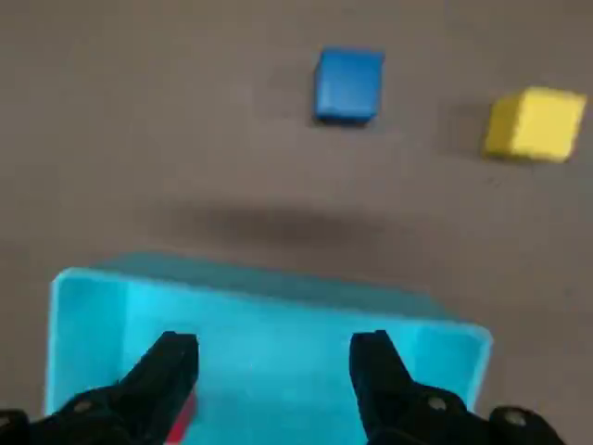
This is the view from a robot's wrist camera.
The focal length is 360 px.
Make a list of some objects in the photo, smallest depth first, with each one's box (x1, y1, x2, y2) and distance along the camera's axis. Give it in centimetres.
- blue cube: [314, 47, 384, 123], 28.0 cm
- yellow cube: [485, 87, 587, 162], 28.7 cm
- red block: [166, 388, 197, 445], 35.3 cm
- light blue plastic bin: [45, 254, 492, 445], 36.4 cm

